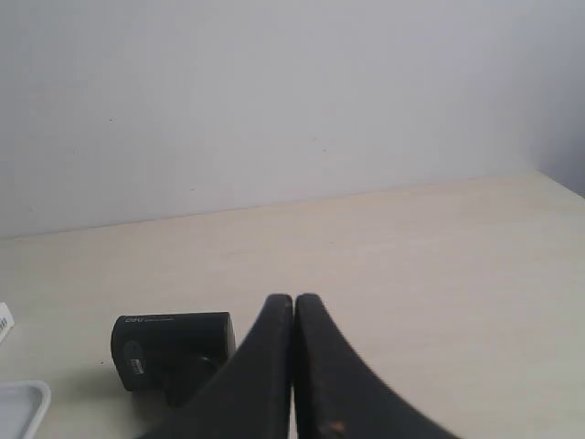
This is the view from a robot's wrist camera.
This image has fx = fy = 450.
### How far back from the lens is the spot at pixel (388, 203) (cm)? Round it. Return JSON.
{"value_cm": 65}

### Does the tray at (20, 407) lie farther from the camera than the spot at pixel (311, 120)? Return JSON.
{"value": false}

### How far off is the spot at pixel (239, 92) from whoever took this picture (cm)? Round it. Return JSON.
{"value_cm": 60}

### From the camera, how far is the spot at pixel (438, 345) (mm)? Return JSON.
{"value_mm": 399}

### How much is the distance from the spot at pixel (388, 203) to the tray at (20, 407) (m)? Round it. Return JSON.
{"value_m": 0.49}

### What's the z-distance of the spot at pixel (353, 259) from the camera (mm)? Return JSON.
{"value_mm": 533}

